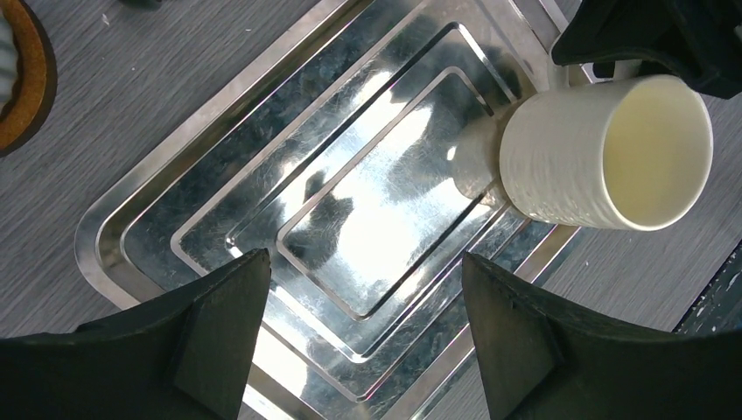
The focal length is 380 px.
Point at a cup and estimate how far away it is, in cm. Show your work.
Location: (593, 181)
Opposite edges: (606, 82), (606, 227)
Span in the image = 227 − 82 = 145 px
Physical span ≈ 8.3 cm
Distance from the camera = focal length × physical span ÷ span in the image = 380 × 8.3 ÷ 145 = 21.8 cm
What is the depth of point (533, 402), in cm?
8.4
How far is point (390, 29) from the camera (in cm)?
25.2
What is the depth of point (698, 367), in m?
0.045
